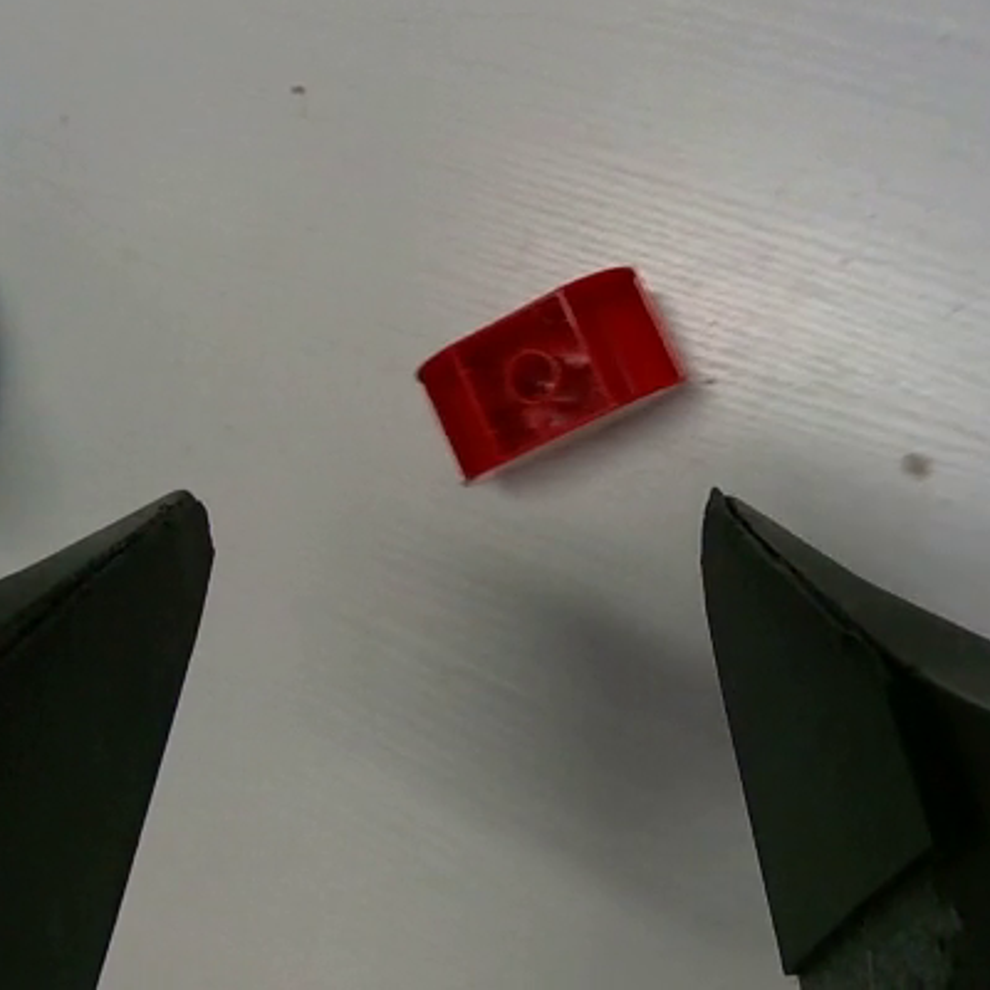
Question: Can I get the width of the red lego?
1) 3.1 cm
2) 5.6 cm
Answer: 1

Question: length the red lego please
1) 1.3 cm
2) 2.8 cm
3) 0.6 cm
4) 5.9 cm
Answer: 4

